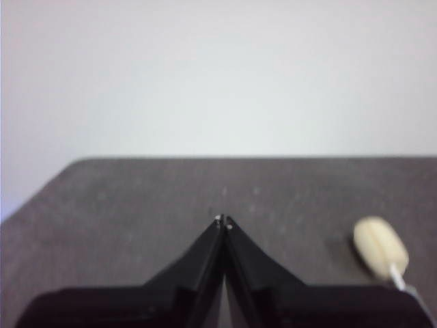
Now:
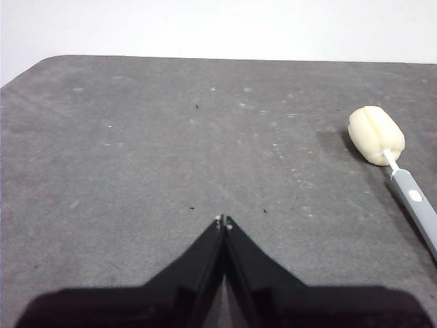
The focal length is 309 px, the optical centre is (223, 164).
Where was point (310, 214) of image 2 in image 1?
out of view
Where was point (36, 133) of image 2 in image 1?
[62, 246]
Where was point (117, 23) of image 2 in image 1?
[140, 132]
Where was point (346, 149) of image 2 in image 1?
[353, 260]
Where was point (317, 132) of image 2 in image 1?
[324, 240]
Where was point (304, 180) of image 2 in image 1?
hidden
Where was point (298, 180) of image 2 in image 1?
hidden
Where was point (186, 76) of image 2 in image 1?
[200, 178]
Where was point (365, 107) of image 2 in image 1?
[368, 219]
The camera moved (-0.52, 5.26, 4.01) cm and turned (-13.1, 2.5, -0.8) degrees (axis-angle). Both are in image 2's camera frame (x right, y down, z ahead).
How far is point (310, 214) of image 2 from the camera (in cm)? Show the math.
Same point in image 1: out of view, so can't triangulate
Estimated depth ≈ 30.7 cm
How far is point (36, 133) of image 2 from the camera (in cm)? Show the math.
Same point in image 1: (62, 246)
Lens distortion: small
With the camera's turn undone = (62, 246) rotated by (13.1, -2.5, 0.8) degrees = (49, 172)
Shift in y = 172 − 133 = 39 px
Pixels from centre = 172 − 164 = 8 px
Depth = (focal length × move down − pixels from centre × move ahead) / shift = (309 × 5.26 − 8 × 4.01) / 39 = (1625.34 − 32.08) / 39 = 1593.26 / 39 = 40.9 cm
